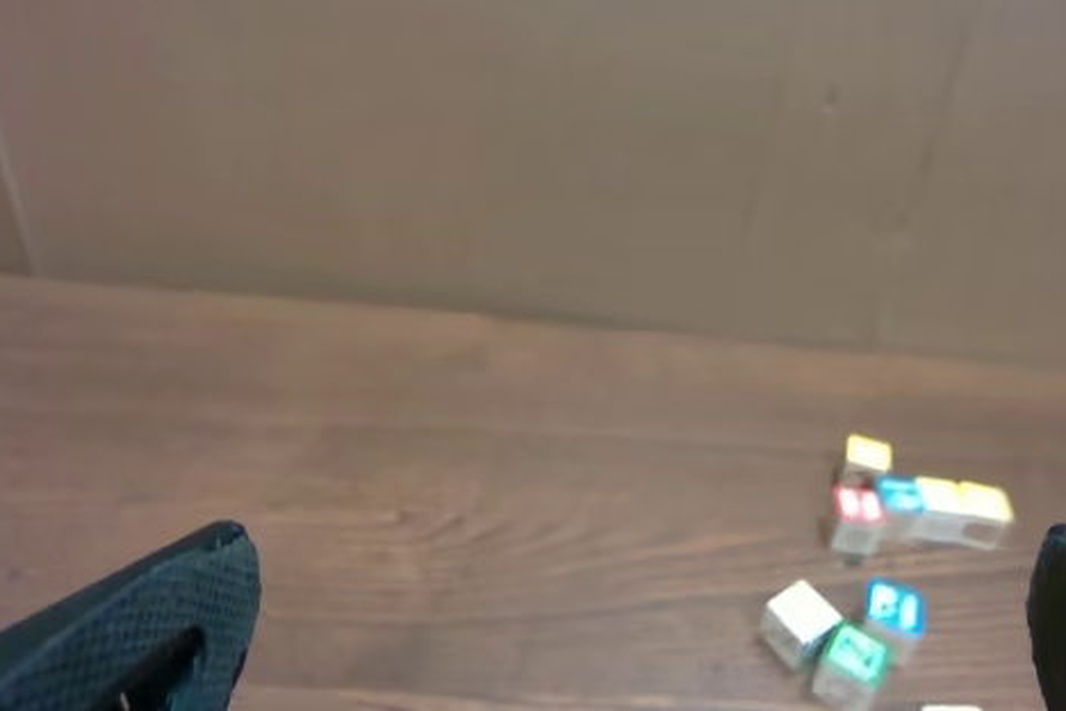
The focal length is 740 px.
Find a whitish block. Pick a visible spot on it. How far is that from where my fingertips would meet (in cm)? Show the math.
Where the fingertips would meet: pixel (625, 565), depth ≈ 9.5 cm
Whitish block: pixel (800, 618), depth ≈ 40.6 cm
Ahead = object depth - fingertip depth = 40.6 - 9.5 = 31.1 cm
Right of the fingertips ≈ 9.3 cm
Down from the fingertips ≈ 14.0 cm
Distance = √(ahead² + right² + down²) = √(31.1² + 9.3² + 14.0²) = 35.4 cm
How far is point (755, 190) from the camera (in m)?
0.643
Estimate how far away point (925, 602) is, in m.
0.461
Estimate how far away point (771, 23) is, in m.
0.574
